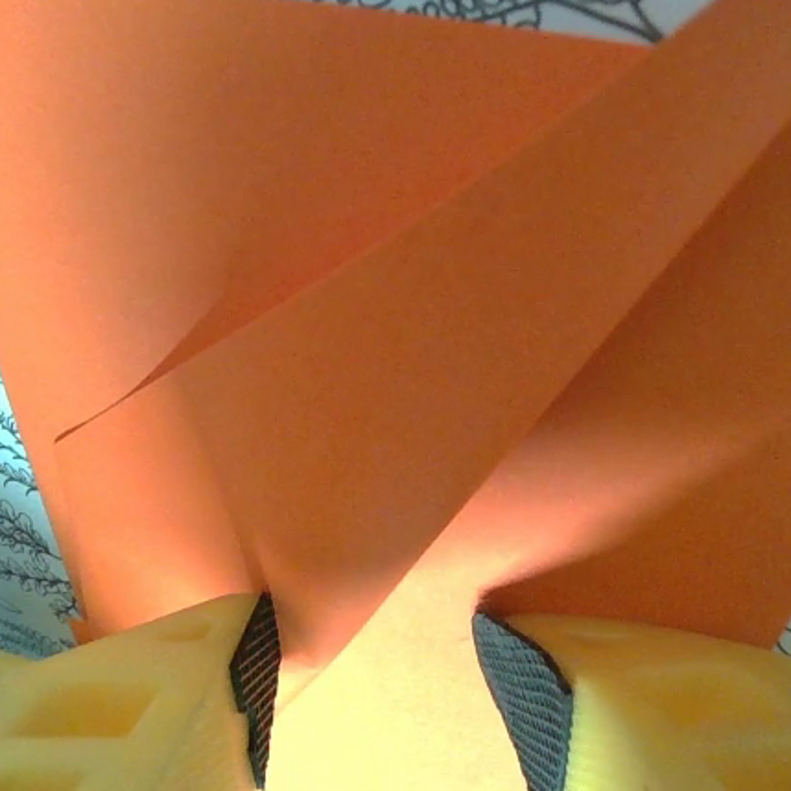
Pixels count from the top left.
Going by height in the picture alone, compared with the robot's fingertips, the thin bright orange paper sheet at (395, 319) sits higher.
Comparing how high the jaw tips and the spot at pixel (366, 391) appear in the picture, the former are lower.
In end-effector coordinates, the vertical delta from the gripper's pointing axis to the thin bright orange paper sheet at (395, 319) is 4.6 centimeters up.
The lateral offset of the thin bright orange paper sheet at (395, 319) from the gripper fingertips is 0.1 centimeters to the left.
